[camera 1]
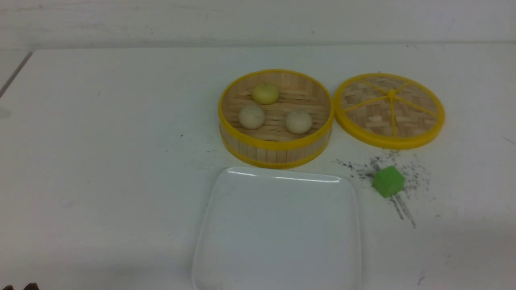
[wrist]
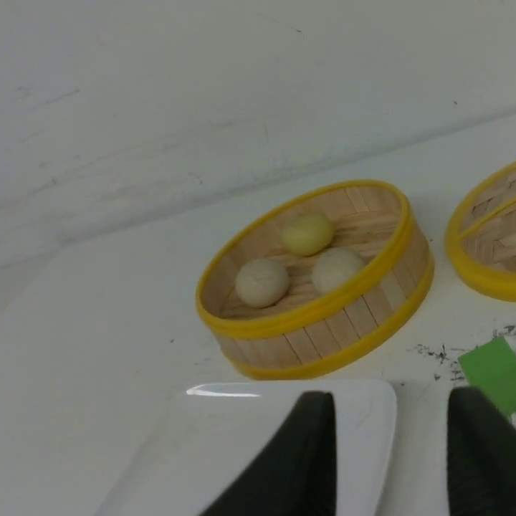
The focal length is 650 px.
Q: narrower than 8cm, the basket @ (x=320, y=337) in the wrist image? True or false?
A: False.
